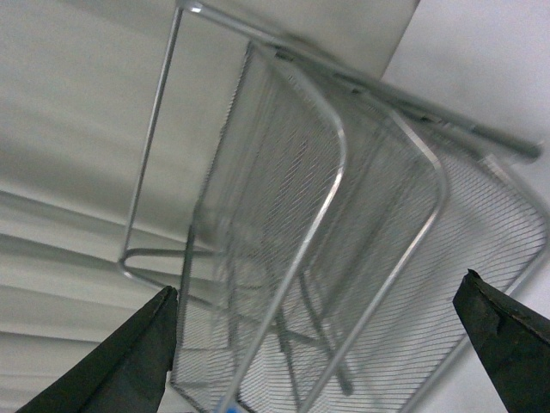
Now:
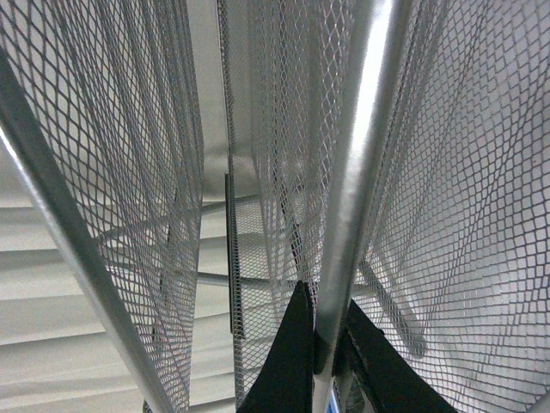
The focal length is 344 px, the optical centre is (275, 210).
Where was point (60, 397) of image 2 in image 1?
out of view
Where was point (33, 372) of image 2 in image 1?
out of view
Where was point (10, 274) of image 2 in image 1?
[4, 259]
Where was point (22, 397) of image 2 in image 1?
out of view
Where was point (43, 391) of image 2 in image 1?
out of view
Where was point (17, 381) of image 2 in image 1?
out of view
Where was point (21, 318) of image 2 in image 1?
out of view
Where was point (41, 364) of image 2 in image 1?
out of view
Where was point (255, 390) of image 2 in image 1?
on the gripper
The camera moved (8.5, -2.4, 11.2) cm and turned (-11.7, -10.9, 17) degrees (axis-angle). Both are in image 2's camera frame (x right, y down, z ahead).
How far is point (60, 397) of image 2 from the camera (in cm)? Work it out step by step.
In image 1: out of view, so can't triangulate
Estimated depth ≈ 64.0 cm
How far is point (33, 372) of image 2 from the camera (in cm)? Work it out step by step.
In image 1: out of view, so can't triangulate
Estimated depth ≈ 58.9 cm
